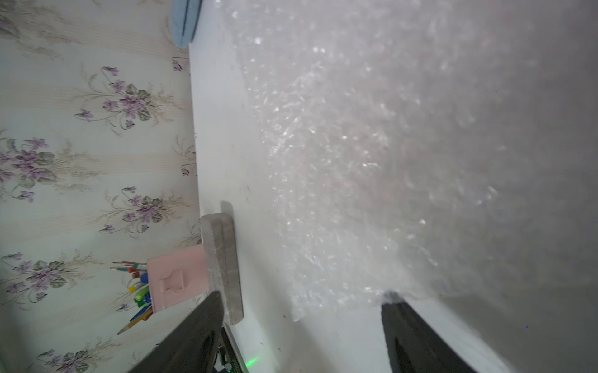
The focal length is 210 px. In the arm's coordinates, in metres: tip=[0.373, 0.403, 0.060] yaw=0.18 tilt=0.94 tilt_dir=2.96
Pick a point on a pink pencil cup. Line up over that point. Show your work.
Pink pencil cup: pixel (176, 277)
Spot straight below the gripper: (367, 267)
Error right in the image ≈ -0.322 m
Error up in the image ≈ -0.143 m
Image right, in the arm's axes = (cos(yaw), sin(yaw)) = (cos(0.18), sin(0.18)) = (0.984, 0.179)
Image up, in the arm's axes = (-sin(yaw), cos(yaw)) = (-0.179, 0.984)
Move = error right · image right + error up · image up = -0.322 · (0.984, 0.179) + (-0.143) · (-0.179, 0.984) = (-0.291, -0.198) m
New position = tip + move = (0.373, 0.403) + (-0.291, -0.198) = (0.082, 0.205) m
Distance to move = √((-0.291)² + (-0.198)²) = 0.352 m
Lined up to begin with (within 0.02 m)? 0.352 ≥ 0.02, so no
